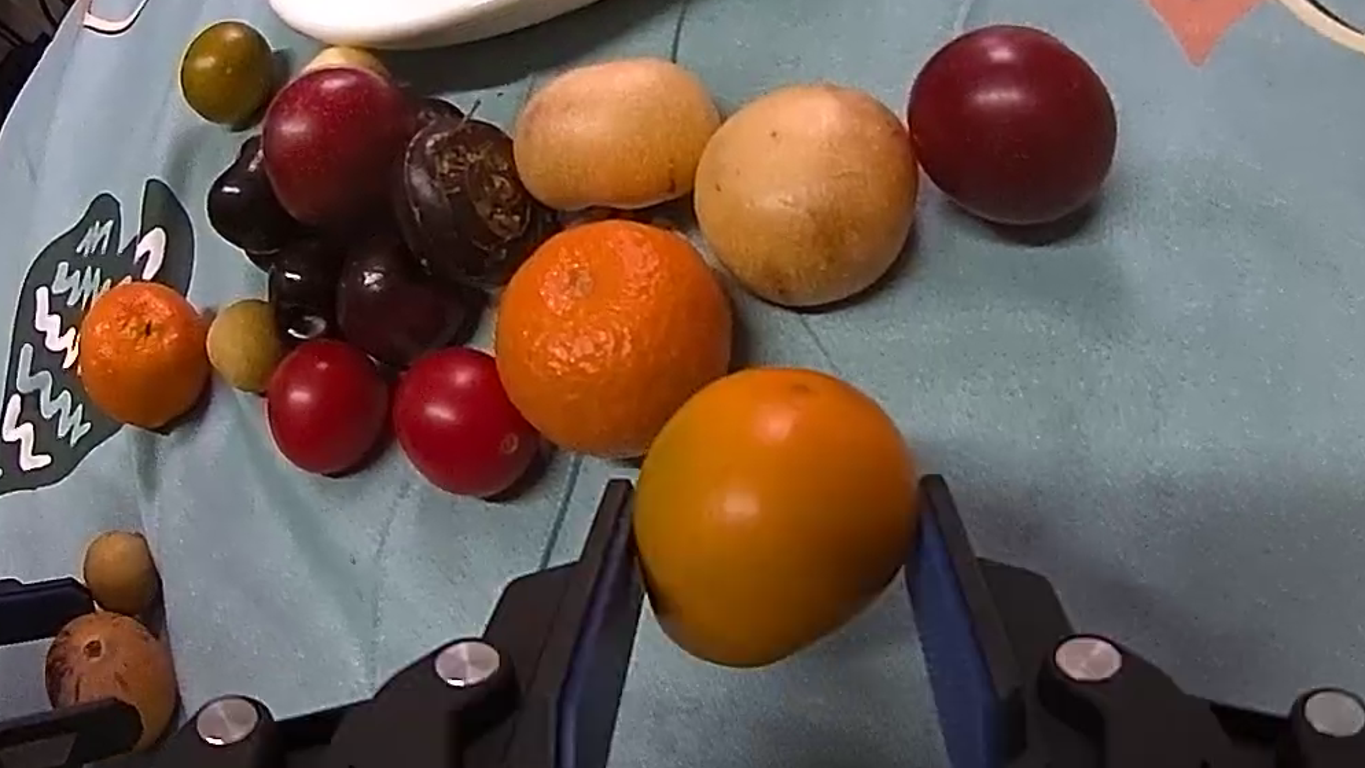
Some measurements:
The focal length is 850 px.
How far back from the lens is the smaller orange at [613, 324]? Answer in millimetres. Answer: It's 146 mm away.
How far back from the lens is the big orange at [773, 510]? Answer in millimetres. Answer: It's 98 mm away.
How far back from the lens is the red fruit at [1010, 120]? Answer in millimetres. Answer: It's 146 mm away.
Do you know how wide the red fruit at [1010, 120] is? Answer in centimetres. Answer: My estimate is 4.0 cm.
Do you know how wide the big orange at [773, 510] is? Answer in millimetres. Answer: My estimate is 38 mm.
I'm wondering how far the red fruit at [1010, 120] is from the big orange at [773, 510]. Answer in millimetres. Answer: About 85 mm apart.
